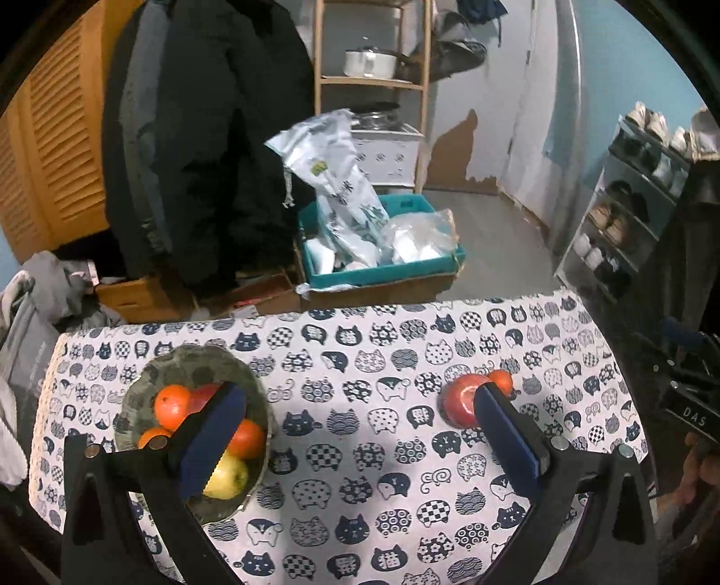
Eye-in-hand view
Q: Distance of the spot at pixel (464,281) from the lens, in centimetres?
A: approximately 107.9 centimetres
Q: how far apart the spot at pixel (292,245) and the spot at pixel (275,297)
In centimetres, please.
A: approximately 16.6 centimetres
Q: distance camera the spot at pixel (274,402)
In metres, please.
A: approximately 0.327 metres
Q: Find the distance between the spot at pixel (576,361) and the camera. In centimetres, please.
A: approximately 38.0 centimetres
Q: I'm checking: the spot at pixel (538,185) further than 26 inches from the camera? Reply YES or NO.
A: YES
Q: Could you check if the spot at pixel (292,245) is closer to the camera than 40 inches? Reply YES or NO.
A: YES
